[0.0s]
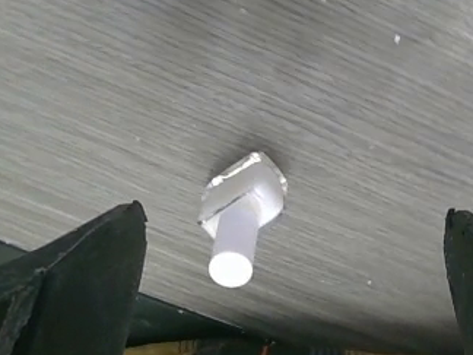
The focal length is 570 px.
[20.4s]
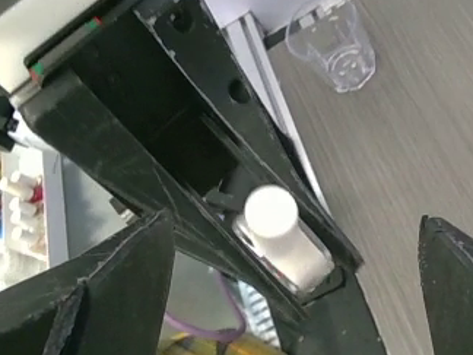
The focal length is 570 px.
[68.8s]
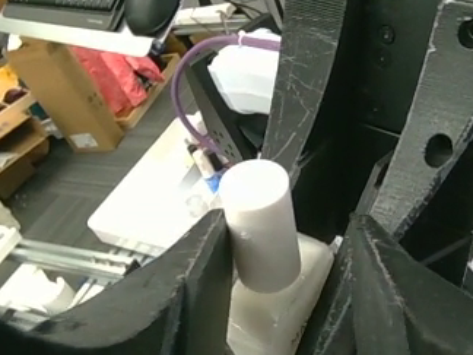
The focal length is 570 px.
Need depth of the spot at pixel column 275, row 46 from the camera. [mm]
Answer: 456 mm
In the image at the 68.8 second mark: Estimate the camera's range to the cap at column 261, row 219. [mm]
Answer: 123 mm
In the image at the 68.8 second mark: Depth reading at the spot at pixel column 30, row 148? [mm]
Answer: 2684 mm
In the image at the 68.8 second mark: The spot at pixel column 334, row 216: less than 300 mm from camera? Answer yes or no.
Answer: yes
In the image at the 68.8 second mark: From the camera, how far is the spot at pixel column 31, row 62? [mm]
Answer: 2507 mm
